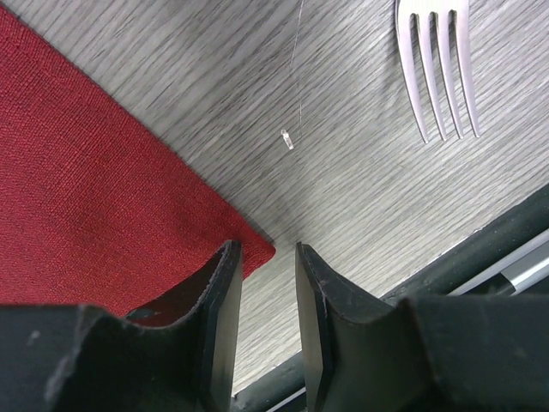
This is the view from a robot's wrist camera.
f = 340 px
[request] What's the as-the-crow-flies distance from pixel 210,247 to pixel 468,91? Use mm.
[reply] 120 mm
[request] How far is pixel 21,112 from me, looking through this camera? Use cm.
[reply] 11.9 cm
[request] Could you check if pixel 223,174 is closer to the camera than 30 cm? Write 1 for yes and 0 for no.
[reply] 1
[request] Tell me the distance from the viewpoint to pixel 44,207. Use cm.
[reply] 13.4 cm
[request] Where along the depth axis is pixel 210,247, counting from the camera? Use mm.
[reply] 149 mm
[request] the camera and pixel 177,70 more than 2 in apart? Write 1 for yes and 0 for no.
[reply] 1
